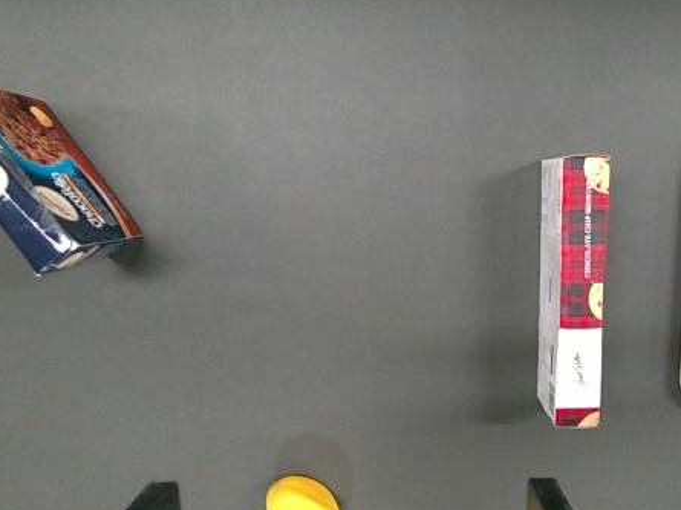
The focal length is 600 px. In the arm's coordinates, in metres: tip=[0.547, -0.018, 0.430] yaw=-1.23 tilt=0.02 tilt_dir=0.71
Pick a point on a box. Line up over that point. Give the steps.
Box: at (6, 141)
Where the gripper would land: (380, 280)
Gap right in the picture ≈ -0.280 m
Gap up in the picture ≈ 0.124 m
Picture right, in the arm's axes = (cos(yaw), sin(yaw)) = (cos(-1.23), sin(-1.23)) = (0.334, -0.942)
Picture up, in the arm's axes = (-sin(yaw), cos(yaw)) = (0.942, 0.334)
Move = gap right × picture right + gap up × picture up = -0.280 × (0.334, -0.942) + 0.124 × (0.942, 0.334) = (0.023, 0.305) m
New position = tip + move = (0.547, -0.018) + (0.023, 0.305) = (0.570, 0.287) m
Length of the move = √(0.023² + 0.305²) = 0.306 m
Lined up to begin with (within 0.02 m)? 0.306 ≥ 0.02, so no
